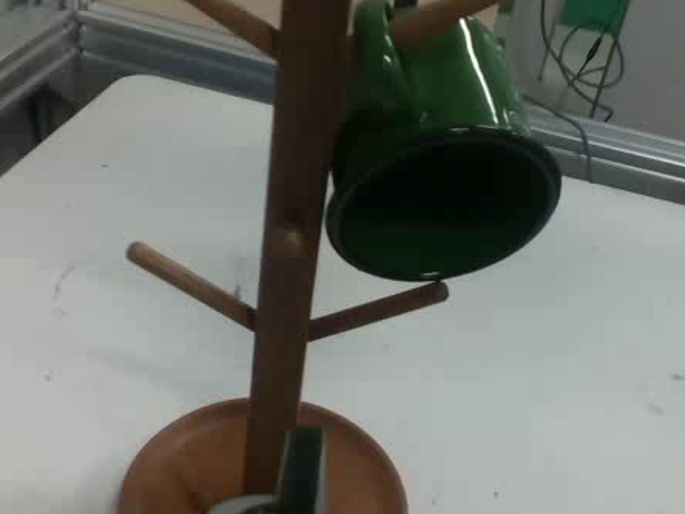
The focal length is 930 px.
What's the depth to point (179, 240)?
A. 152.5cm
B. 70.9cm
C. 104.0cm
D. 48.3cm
B
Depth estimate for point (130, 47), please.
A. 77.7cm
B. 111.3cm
B
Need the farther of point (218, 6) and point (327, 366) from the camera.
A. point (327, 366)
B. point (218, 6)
A
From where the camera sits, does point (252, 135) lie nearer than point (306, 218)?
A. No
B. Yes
A
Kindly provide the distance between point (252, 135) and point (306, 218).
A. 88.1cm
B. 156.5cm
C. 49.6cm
C
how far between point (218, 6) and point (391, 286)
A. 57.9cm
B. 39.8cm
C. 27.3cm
B
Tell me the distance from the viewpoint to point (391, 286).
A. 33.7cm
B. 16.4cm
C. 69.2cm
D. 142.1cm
C
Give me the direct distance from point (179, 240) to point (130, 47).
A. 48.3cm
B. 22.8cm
A
